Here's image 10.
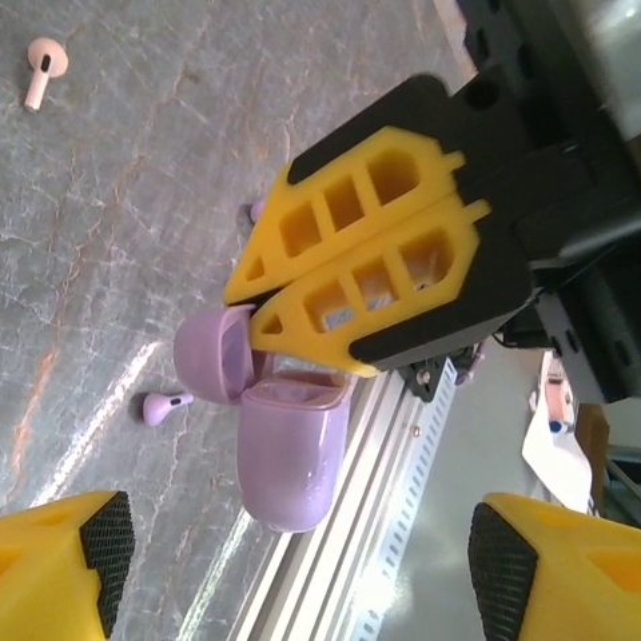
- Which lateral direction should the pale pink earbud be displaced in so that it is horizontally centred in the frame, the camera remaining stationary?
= right
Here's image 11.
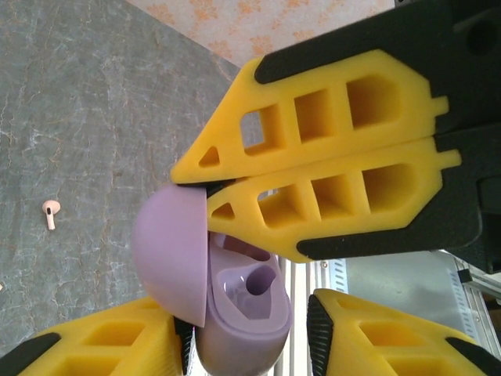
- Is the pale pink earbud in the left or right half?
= left
